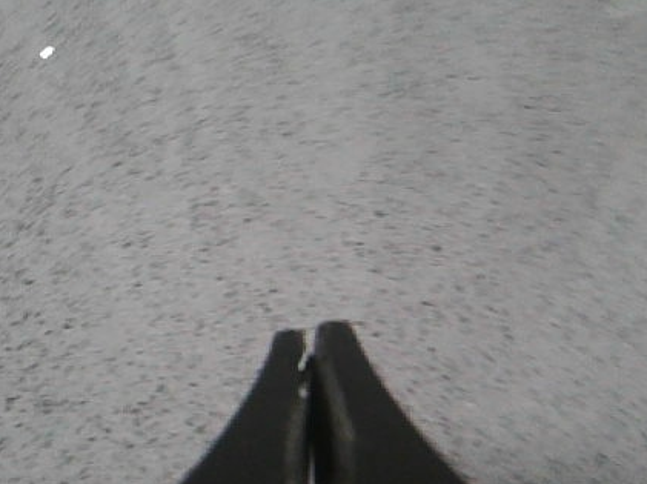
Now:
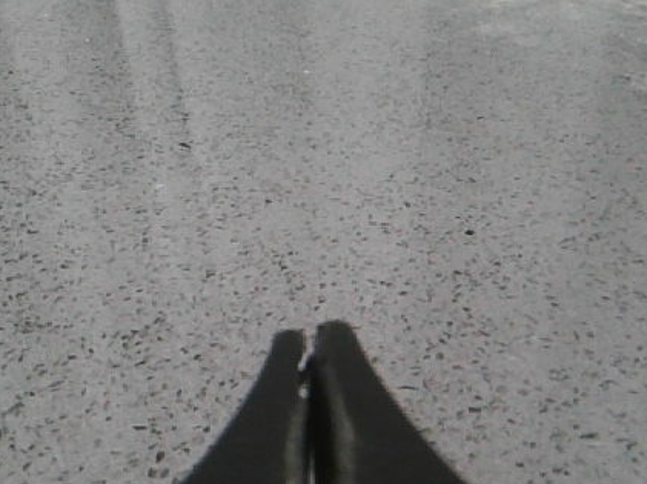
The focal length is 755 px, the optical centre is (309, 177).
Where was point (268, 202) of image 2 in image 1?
[247, 220]
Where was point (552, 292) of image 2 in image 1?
[508, 322]
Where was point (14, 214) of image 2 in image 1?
[10, 255]
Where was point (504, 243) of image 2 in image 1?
[468, 261]
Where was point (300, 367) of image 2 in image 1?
on the gripper
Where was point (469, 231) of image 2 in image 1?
[436, 246]
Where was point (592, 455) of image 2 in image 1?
out of view
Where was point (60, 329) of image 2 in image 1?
[77, 403]
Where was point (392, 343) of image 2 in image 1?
hidden
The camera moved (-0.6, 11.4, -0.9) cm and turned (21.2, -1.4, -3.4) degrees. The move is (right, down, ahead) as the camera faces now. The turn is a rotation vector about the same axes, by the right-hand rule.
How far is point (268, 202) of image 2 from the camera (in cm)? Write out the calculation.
Same point in image 1: (247, 220)
Lens distortion: small
Corrected for the turn = (247, 220) rotated by (-21.2, 1.4, 3.4) degrees = (249, 516)
Parallax in y = 516 − 202 = 314 px
Pixels from centre = 516 − 177 = 339 px
Depth = (focal length × move down − pixels from centre × move ahead) ÷ parallax = (755 × 11.4 − 339 × (-0.9)) ÷ 314 = (8607 − (-305.1)) ÷ 314 = 8912.1 ÷ 314 = 28.4 cm
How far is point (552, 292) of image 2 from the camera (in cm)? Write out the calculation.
Same point in image 1: (508, 322)
Lens distortion: small
Corrected for the turn = (508, 322) rotated by (-21.2, 1.4, 3.4) degrees = (543, 668)
Parallax in y = 668 − 292 = 376 px
Pixels from centre = 668 − 177 = 491 px
Depth = (focal length × move down − pixels from centre × move ahead) ÷ parallax = (755 × 11.4 − 491 × (-0.9)) ÷ 376 = (8607 − (-441.9)) ÷ 376 = 9048.9 ÷ 376 = 24.1 cm
